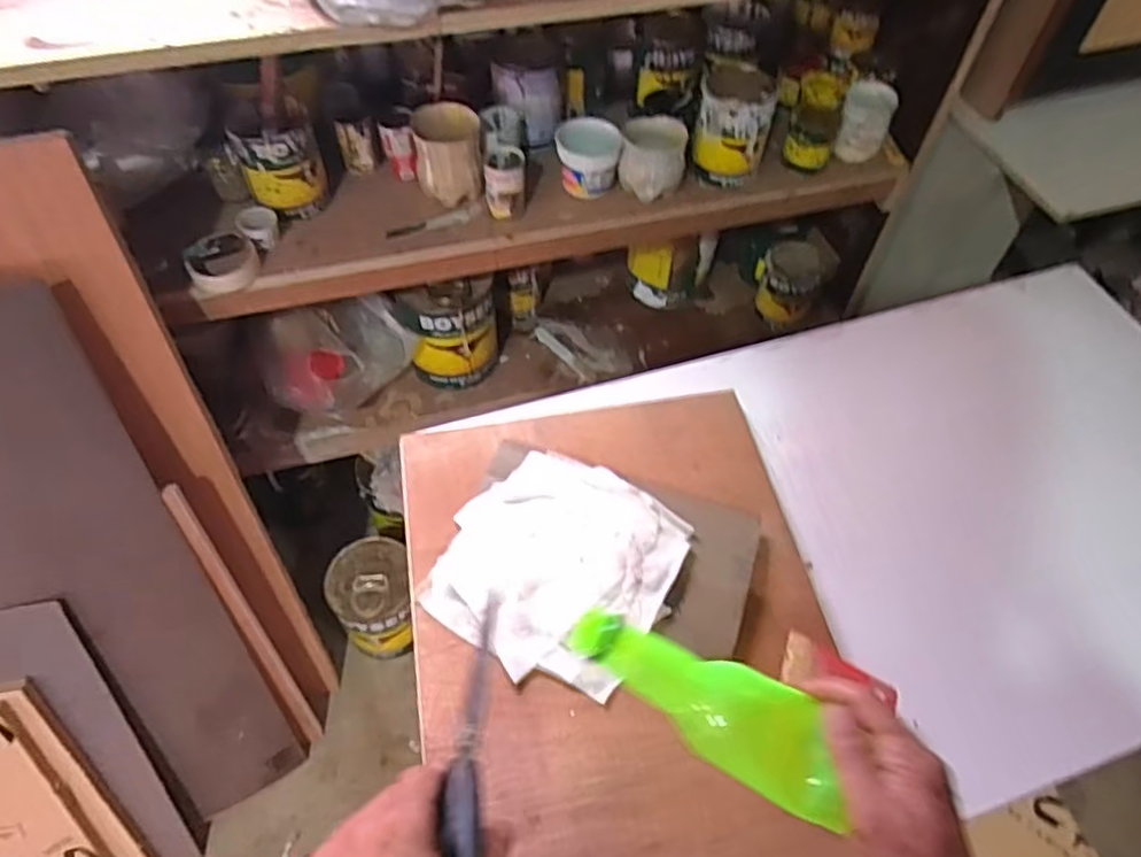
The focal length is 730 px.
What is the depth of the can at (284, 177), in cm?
100.9
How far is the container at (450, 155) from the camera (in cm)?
102.3
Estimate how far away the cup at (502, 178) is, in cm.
102.6
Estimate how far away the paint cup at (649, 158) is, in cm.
105.0
